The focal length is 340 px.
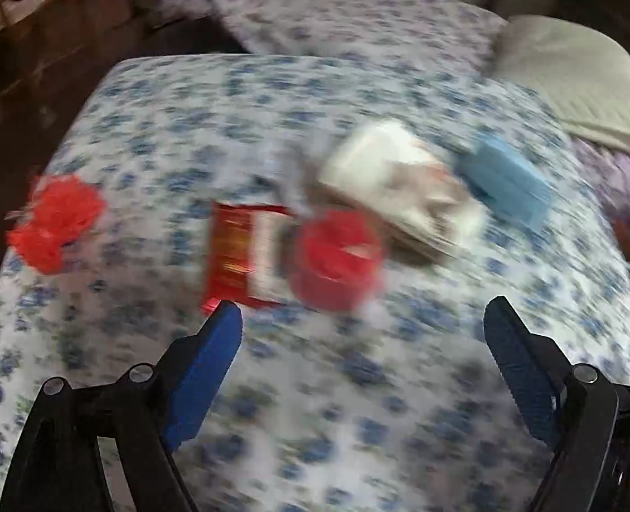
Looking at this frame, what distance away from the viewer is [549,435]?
0.062 metres

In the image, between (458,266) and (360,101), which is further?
(360,101)

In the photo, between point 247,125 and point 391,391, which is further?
point 247,125

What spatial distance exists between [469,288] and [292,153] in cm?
13.3

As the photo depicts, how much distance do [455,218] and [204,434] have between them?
0.556ft

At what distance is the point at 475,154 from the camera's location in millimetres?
220

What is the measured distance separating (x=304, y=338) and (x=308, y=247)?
47 mm

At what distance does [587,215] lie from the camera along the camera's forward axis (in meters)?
0.221

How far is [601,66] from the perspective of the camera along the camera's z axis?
415mm

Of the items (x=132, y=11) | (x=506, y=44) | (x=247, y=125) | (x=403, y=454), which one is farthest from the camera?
(x=132, y=11)

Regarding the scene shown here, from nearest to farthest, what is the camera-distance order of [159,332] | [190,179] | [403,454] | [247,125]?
[403,454] < [159,332] < [190,179] < [247,125]

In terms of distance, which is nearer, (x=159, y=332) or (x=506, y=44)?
(x=159, y=332)

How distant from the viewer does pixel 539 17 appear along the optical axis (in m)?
0.655

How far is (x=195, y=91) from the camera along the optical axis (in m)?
0.261

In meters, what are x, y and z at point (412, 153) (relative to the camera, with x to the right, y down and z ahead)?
(0.060, -0.062, 0.198)

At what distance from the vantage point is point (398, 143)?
19.3 cm

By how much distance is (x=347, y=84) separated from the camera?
0.276m

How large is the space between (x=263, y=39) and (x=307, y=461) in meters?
0.801

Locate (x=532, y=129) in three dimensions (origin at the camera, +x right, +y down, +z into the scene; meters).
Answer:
(0.210, -0.120, 0.269)

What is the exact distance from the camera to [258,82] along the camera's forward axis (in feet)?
0.888

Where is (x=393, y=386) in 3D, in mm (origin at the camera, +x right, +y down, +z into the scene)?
(37, 67, 162)

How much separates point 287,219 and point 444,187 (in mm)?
94

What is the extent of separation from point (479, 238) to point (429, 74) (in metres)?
0.198
